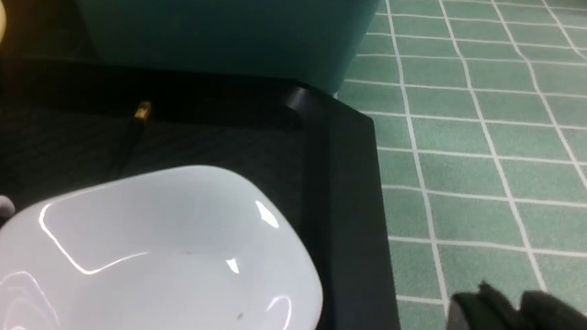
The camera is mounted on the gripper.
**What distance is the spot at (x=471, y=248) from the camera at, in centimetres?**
The depth is 35 centimetres.

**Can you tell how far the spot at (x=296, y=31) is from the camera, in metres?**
Roughly 0.40 metres from the viewpoint.

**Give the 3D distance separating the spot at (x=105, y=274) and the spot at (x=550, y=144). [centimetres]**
They're about 30 centimetres apart.

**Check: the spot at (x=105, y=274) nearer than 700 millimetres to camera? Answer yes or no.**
yes

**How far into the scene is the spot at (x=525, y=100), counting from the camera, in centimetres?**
Approximately 47 centimetres.

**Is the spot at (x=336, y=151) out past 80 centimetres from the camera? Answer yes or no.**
no

